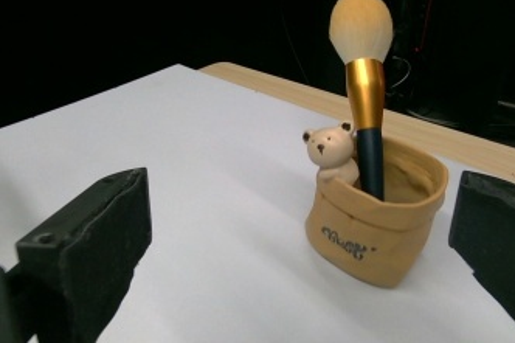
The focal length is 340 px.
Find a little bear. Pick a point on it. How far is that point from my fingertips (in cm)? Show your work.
Where the fingertips would meet: pixel (293, 176), depth ~ 11.2 cm
Little bear: pixel (329, 142), depth ~ 19.5 cm
Ahead = object depth - fingertip depth = 19.5 - 11.2 = 8.3 cm
Right of the fingertips ~ 2.8 cm
Down from the fingertips ~ -1.5 cm
Distance = sqrt(ahead**2 + right**2 + down**2) = sqrt(8.3**2 + 2.8**2 + (-1.5)**2) = 8.9 cm
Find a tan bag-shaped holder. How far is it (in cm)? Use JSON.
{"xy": [366, 232], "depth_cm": 20.1}
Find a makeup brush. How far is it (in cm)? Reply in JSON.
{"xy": [362, 20], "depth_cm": 21.6}
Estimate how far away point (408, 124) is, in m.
0.433
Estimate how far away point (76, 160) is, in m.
0.377
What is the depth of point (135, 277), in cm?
24.5
